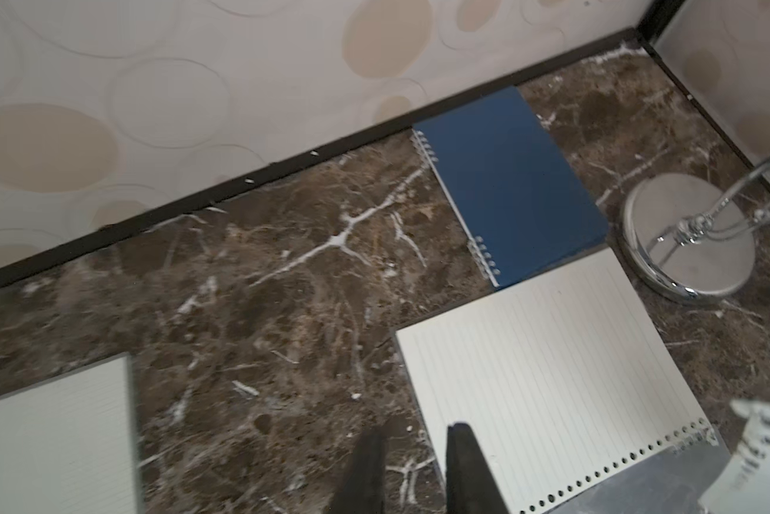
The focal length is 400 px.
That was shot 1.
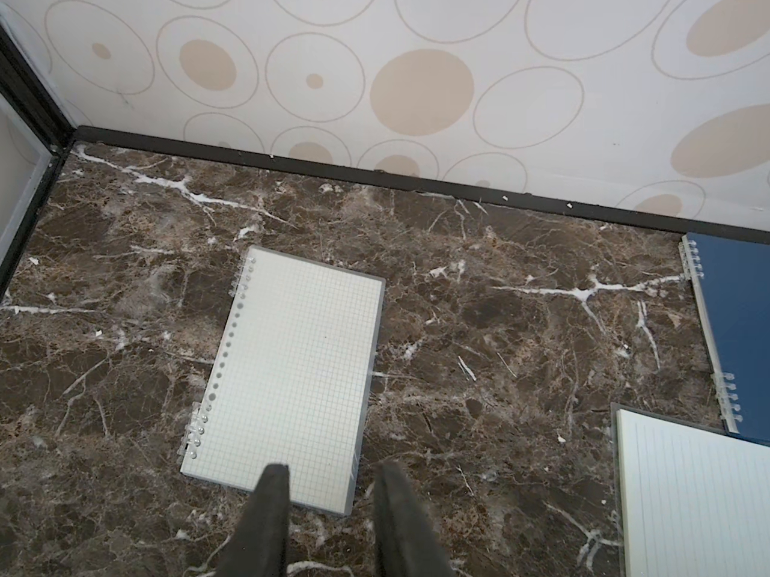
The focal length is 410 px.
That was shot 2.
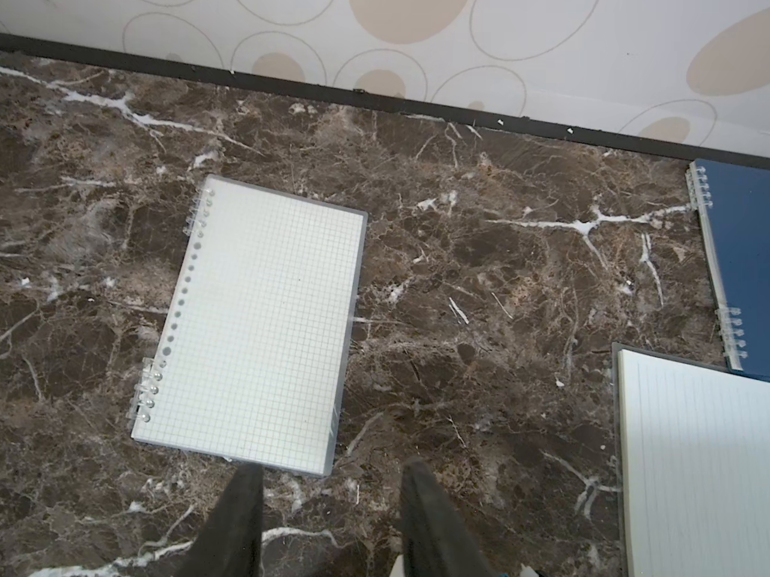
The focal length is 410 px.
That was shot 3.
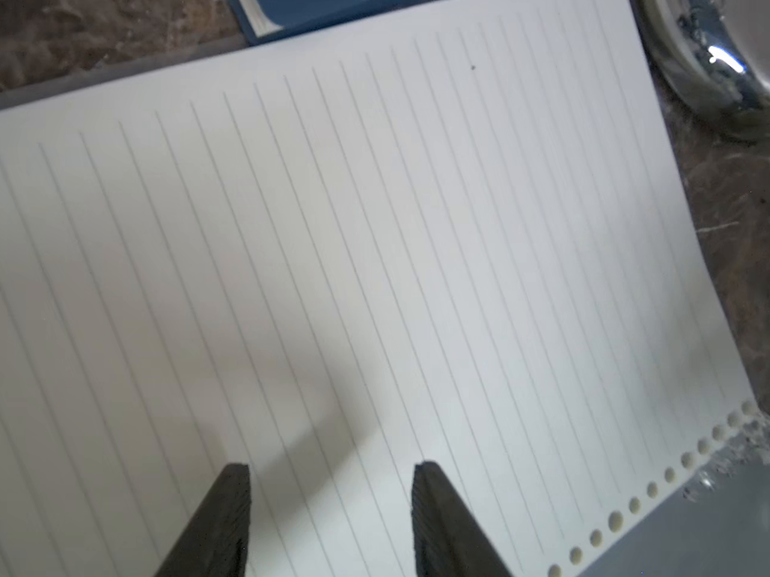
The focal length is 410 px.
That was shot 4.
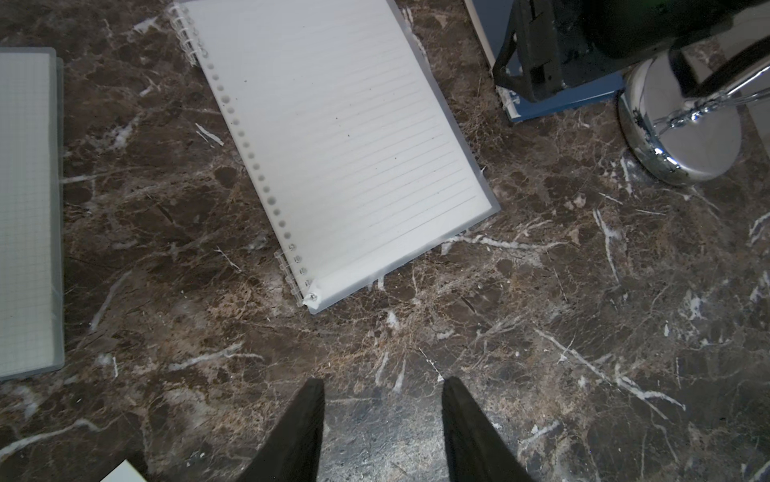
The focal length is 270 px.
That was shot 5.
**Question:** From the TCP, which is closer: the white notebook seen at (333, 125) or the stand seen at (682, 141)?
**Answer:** the white notebook

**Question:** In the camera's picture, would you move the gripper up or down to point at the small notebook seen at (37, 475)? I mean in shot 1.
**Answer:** down

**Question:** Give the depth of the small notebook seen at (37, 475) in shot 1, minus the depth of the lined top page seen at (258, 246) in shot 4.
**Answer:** 8.6 in

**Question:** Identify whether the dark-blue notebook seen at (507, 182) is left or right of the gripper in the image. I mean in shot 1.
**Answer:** right

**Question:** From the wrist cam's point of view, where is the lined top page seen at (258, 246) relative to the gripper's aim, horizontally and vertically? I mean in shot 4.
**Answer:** left by 0.8 in; up by 1.6 in

